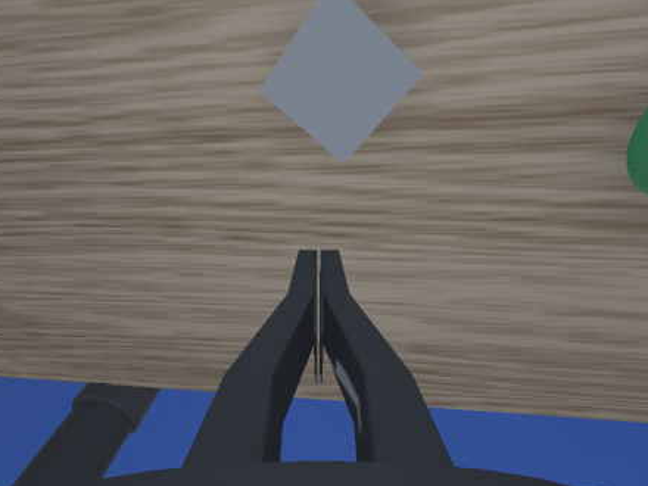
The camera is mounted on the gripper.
For alignment with the block at (x=339, y=74), the direction of travel is right.
Relative to the jaws, the side-to-side position of the spot at (x=67, y=34) is 6.6 in to the left.
The spot at (x=497, y=58) lies roughly 7.3 in from the fingertips.
